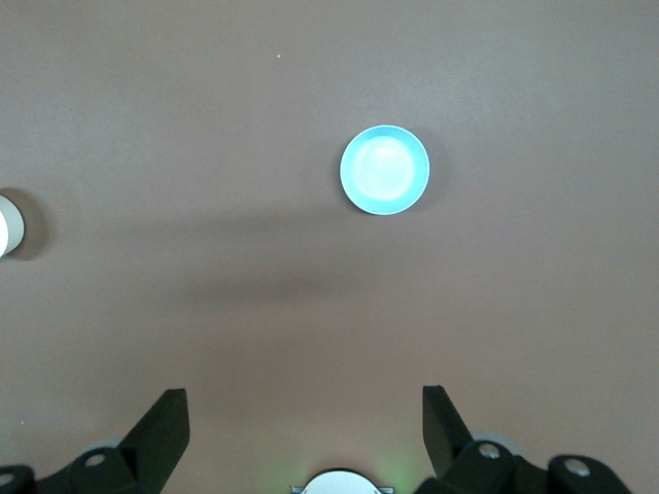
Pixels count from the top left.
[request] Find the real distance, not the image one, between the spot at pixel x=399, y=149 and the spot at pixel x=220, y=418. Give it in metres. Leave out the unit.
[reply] 0.539
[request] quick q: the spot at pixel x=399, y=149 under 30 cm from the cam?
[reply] no
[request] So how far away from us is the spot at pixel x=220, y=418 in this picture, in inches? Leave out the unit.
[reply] 27.3
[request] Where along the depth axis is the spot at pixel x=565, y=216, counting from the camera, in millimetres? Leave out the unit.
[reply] 568
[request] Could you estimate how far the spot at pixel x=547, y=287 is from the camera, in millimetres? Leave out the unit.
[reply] 593
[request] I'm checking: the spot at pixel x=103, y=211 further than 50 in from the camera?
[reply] no
